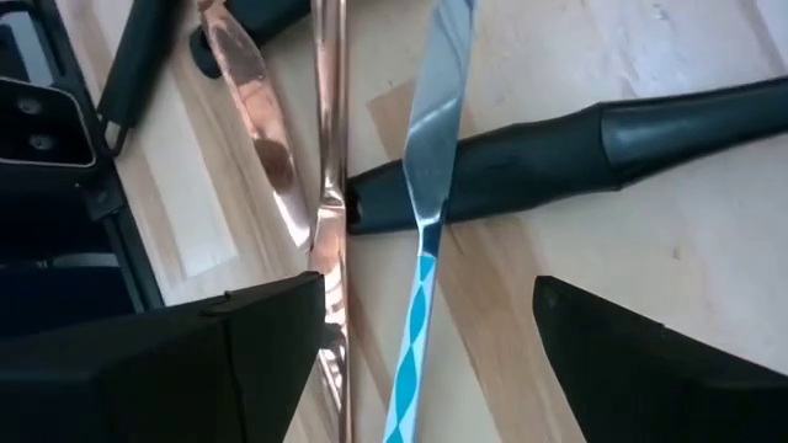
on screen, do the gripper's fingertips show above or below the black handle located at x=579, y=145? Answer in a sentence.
The gripper's fingertips appear below the black handle located at x=579, y=145 in the picture.
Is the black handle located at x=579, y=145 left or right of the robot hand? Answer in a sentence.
Relative to the gripper, the black handle located at x=579, y=145 is on the right.
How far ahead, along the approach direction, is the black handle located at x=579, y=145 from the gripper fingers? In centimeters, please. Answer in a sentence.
Moving straight along its axis, the tool tip reaches the level of the black handle located at x=579, y=145 after 3.1cm.
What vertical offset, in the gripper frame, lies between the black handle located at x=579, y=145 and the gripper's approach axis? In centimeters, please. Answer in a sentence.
Aligning the fingers with the black handle located at x=579, y=145, as seen in the wrist camera, takes a vertical move of 3.4cm up.
